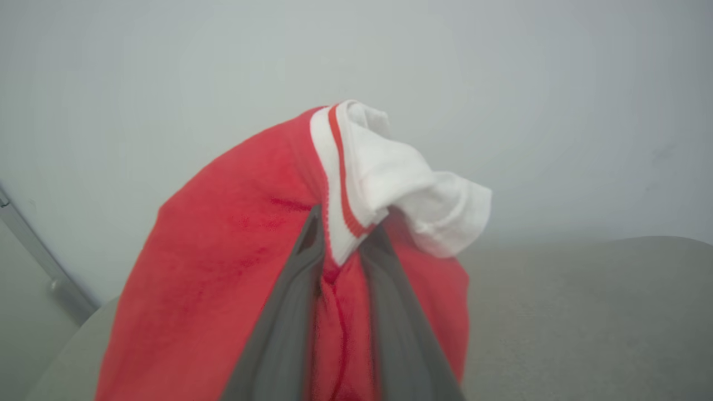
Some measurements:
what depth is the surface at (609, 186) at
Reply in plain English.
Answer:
The camera is separated from the surface at (609, 186) by 610 millimetres.
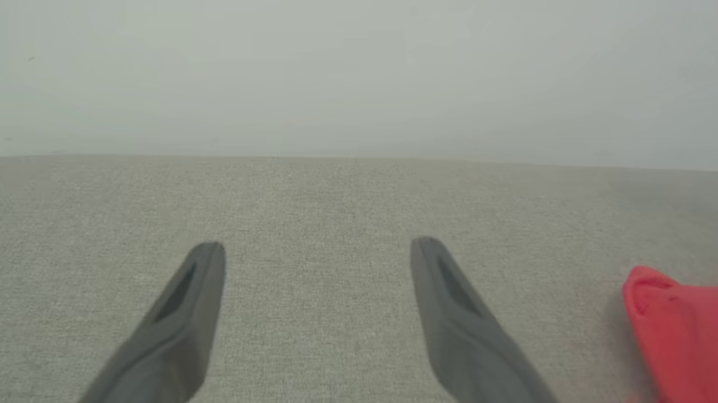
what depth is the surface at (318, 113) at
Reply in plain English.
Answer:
The camera is separated from the surface at (318, 113) by 635 millimetres.
